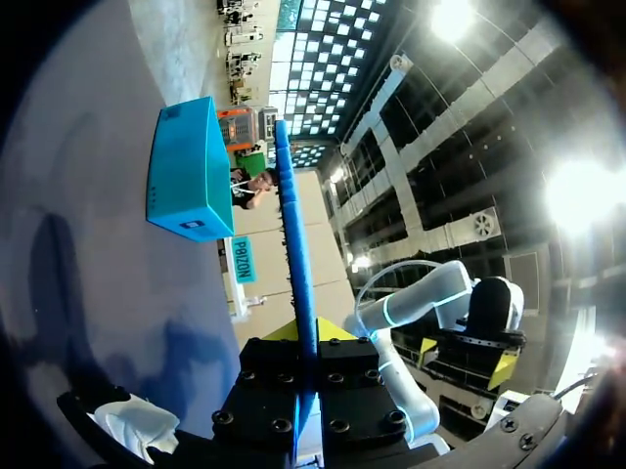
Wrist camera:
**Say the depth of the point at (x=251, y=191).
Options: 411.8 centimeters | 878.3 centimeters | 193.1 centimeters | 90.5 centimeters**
193.1 centimeters

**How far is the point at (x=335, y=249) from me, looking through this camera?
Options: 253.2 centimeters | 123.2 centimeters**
253.2 centimeters

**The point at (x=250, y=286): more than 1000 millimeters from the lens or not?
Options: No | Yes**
Yes

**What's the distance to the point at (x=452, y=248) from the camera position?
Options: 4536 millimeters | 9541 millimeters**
4536 millimeters

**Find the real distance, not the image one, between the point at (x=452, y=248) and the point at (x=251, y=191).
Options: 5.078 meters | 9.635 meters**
5.078 meters

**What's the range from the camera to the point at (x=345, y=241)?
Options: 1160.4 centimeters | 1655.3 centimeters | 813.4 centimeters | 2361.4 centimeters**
813.4 centimeters

